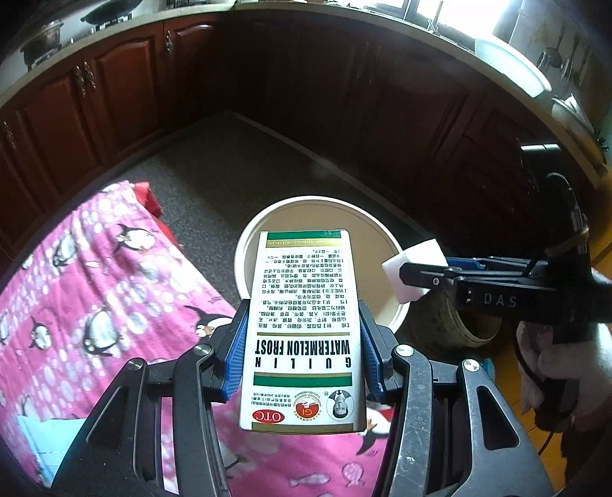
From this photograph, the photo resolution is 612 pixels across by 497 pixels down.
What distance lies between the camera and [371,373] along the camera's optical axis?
7.4cm

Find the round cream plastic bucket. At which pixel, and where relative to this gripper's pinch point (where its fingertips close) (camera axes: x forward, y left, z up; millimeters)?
(245, 245), offset (193, 80, 42)

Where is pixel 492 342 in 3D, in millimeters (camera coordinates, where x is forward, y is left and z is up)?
(541, -627, -305)

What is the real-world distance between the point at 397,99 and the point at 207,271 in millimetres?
916

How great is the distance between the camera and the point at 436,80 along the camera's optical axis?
0.529 metres

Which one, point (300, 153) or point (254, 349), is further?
point (300, 153)

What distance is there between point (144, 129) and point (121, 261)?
1.129 m

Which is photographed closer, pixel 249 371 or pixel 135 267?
pixel 249 371

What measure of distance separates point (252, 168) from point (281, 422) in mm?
1112

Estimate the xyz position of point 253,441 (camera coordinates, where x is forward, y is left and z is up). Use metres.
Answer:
(0.119, 0.034, -0.131)

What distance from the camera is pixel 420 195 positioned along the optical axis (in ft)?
2.834

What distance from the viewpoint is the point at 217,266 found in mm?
787

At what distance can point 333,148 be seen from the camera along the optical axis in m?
1.006

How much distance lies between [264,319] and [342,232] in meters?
0.061

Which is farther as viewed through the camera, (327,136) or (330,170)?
(330,170)

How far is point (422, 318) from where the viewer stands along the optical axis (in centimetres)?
68.0

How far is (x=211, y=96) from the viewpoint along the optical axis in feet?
3.531

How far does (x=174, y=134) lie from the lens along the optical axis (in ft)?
3.510
